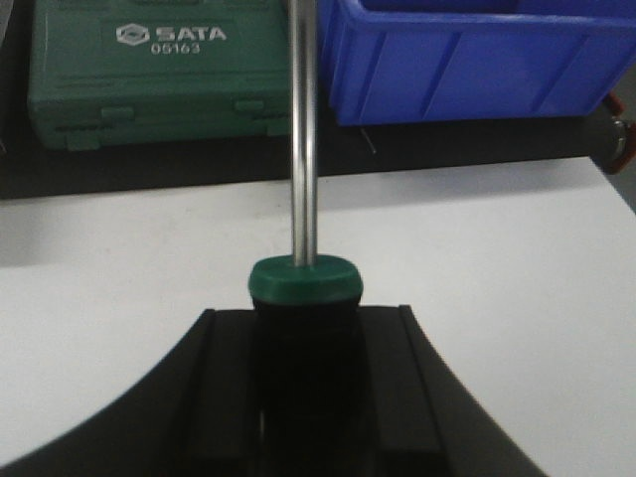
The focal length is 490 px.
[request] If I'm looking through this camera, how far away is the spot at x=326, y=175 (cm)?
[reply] Approx. 70.0 cm.
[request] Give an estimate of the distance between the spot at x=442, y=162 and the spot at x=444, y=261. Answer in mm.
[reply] Approx. 179 mm.
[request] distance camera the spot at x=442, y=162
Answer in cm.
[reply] Approx. 74.4 cm.
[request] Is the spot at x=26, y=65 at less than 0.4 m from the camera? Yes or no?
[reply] No.
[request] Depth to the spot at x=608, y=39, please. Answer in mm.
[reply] Approx. 677 mm.
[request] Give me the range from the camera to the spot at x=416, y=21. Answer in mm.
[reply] Approx. 576 mm.
